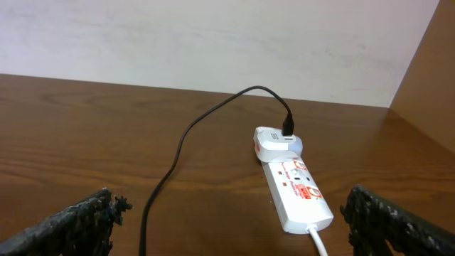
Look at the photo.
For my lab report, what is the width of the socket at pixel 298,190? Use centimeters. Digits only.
6
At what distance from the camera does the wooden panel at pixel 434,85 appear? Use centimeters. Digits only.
54
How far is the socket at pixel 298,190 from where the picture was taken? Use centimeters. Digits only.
30
